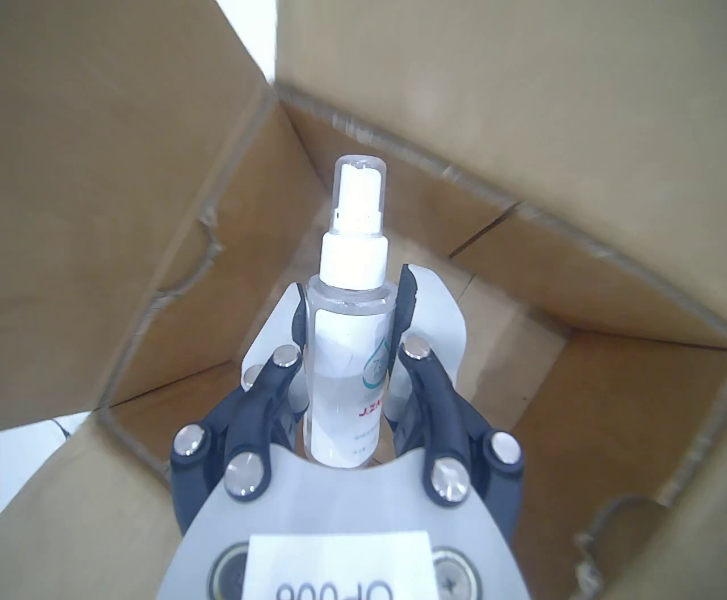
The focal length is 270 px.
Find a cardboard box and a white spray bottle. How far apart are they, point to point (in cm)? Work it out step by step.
Cardboard box: at (165, 188), depth ≈ 12.9 cm
White spray bottle: at (352, 299), depth ≈ 10.4 cm
Difference across the image ≈ 10.5 cm
Depth difference = 12.9 − 10.4 = 2.5 cm
Distance = √(difference across the image² + depth difference²) = √(10.5² + 2.5²) = 10.8 cm
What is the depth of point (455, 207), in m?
0.167
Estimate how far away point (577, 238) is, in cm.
12.5
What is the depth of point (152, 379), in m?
0.188
